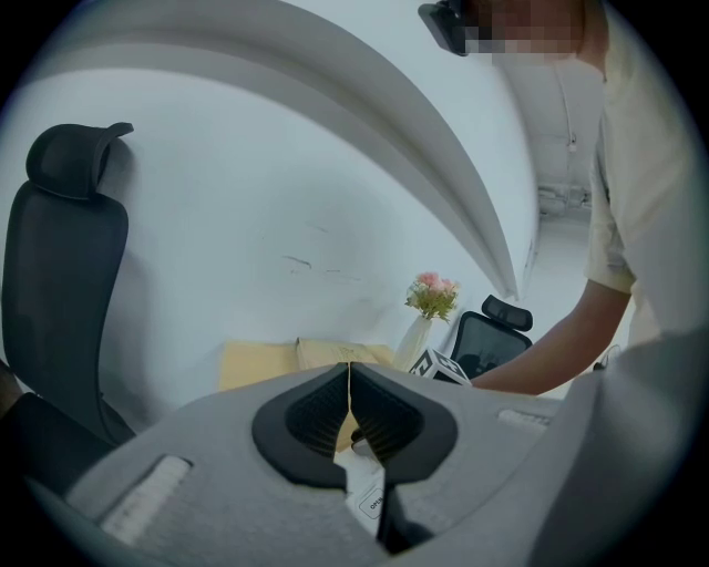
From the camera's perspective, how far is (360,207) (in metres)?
0.461

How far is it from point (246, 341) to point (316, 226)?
36.9 centimetres

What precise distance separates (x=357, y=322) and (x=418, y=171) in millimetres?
598

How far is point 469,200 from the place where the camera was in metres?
0.648

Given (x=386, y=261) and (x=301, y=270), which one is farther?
(x=386, y=261)

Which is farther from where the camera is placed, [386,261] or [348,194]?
[386,261]

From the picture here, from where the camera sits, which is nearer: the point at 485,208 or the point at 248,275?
the point at 248,275

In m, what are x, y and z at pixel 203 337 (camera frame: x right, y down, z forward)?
(-0.395, 0.149, 0.339)

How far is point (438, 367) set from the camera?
0.187 m

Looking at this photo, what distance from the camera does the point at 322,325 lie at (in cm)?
51.1

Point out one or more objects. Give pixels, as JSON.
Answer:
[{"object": "pack", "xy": [367, 494]}]

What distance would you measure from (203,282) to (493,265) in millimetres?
1829

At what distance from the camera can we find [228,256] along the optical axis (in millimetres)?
331

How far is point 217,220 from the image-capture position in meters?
0.297

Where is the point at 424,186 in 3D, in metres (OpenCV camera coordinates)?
(0.272, -0.361, 0.561)

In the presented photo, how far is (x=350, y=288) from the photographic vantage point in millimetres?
524

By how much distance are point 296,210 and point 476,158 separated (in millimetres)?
629

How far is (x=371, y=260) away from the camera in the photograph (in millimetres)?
535
